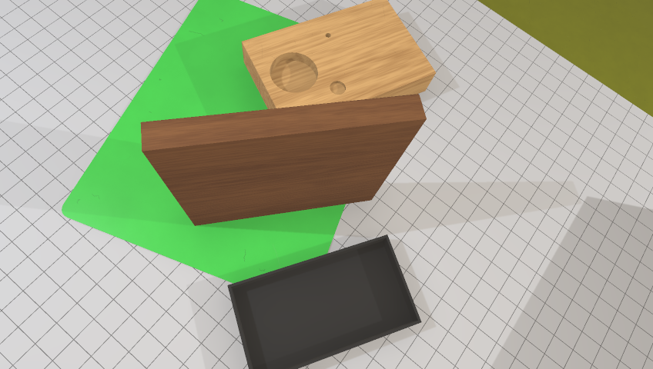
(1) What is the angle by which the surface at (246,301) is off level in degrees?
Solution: 0
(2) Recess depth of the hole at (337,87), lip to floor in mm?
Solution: 4
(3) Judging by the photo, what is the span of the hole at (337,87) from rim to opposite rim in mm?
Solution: 17
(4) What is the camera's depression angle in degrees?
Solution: 68
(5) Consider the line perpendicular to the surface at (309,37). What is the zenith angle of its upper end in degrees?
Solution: 0
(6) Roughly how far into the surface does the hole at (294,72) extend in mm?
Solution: 14
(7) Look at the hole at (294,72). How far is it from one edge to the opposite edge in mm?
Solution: 51
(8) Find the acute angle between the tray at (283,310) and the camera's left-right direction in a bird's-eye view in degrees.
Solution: 19
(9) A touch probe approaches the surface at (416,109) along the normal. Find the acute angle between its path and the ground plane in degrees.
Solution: 90
